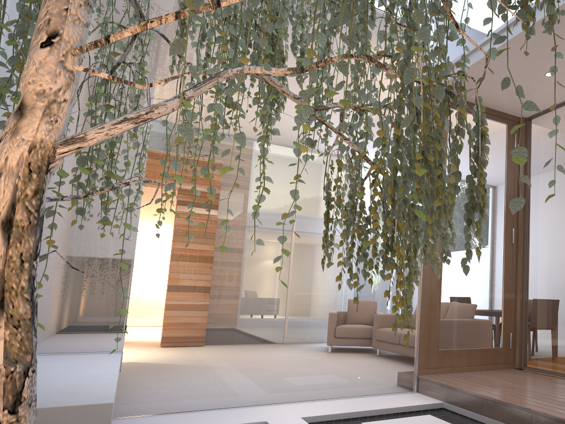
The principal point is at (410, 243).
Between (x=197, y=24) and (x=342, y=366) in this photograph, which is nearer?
(x=197, y=24)

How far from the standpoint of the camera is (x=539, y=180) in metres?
4.43

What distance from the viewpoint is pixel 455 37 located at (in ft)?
4.23

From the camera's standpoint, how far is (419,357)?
3838mm

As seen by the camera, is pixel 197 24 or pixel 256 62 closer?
pixel 197 24

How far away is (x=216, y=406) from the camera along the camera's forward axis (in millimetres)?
3031

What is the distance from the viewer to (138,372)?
2.82 meters

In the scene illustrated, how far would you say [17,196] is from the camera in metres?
0.78

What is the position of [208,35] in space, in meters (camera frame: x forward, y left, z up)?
(1.31, 0.59, 0.58)

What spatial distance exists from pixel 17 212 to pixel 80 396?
3.75 ft

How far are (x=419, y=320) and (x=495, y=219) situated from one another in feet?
4.08

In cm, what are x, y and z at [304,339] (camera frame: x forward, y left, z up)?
(337, 78, -69)

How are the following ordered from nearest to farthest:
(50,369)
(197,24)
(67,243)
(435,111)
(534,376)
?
(435,111) < (197,24) < (50,369) < (67,243) < (534,376)

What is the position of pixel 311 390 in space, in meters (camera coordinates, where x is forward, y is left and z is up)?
(3.36, 0.72, -1.06)

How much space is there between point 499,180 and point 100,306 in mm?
3316

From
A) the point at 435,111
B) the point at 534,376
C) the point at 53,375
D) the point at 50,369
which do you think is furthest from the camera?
the point at 534,376

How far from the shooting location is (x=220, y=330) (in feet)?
10.1

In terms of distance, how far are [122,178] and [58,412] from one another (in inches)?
30.6

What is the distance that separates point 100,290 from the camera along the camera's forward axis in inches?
109

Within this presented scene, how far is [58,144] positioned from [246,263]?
245cm

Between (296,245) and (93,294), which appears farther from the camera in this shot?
(296,245)

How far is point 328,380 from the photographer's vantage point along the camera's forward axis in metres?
3.43

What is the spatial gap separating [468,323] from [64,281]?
9.67 ft
